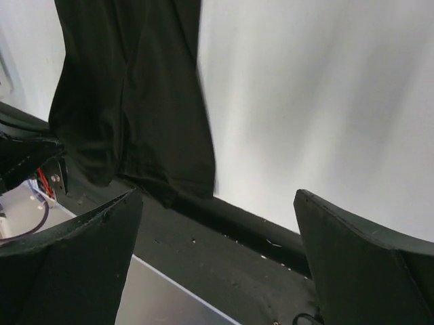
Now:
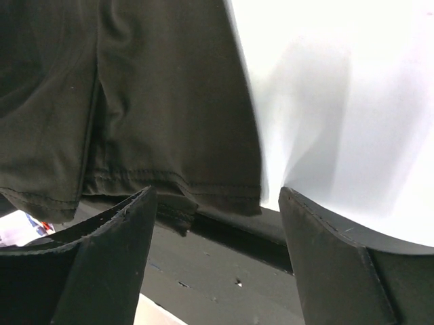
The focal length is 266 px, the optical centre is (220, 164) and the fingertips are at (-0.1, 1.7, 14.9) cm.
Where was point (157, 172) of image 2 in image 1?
[156, 168]
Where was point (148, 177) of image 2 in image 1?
[150, 169]
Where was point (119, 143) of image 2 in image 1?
[138, 147]
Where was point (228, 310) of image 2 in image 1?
[185, 258]
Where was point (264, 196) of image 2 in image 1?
[215, 189]
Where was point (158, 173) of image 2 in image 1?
[156, 168]
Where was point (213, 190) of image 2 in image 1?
[185, 183]
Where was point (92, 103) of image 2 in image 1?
[121, 123]
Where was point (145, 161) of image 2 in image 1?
[150, 160]
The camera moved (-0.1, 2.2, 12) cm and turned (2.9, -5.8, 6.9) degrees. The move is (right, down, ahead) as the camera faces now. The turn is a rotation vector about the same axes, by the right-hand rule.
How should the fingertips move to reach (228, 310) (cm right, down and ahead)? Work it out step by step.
In image 1: (185, 258)
Lens distortion: small
With the camera's turn undone = (185, 258) rotated by (-2.9, 5.8, -6.9) degrees = (224, 275)
Disparity in y = 275 − 310 = -35 px
Pixels from centre = 275 − 164 = 111 px
Depth = (focal length × move down − pixels from centre × move ahead) / disparity = (266 × 2.2 − 111 × 12) / (-35) = (585.2 − 1332) / (-35) = -746.8 / (-35) = 21.3 cm
Right of the camera = (x − centre x) × depth / focal length = (228 − 220) × 21.3 / 266 = 0.6 cm
Down from the camera = (y − centre y) × depth / focal length = (310 − 164) × 21.3 / 266 = 11.7 cm
From the fingertips = (right, down, depth) − fingertips = (0.6, 11.7, 21.3) − (-0.1, 1.7, 14.9) = (0.7, 10.0, 6.4) cm
Is that point where the fingertips would close? no
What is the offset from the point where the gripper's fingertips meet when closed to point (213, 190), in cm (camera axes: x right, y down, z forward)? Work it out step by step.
In image 1: (185, 183)
Lens distortion: small
With the camera's turn undone = (185, 183) rotated by (-2.9, 5.8, -6.9) degrees = (215, 199)
Disparity in y = 199 − 190 = 9 px, too small to triangulate
Depth ≈ 16.7 cm
Right of the camera = (x − centre x) × depth / focal length = (213 − 220) × 16.7 / 266 = -0.4 cm
Down from the camera = (y − centre y) × depth / focal length = (190 − 164) × 16.7 / 266 = 1.6 cm
From the fingertips = (right, down, depth) − fingertips = (-0.4, 1.6, 16.7) − (-0.1, 1.7, 14.9) = (-0.3, -0.1, 1.8) cm
Is that point where the fingertips would close? maybe
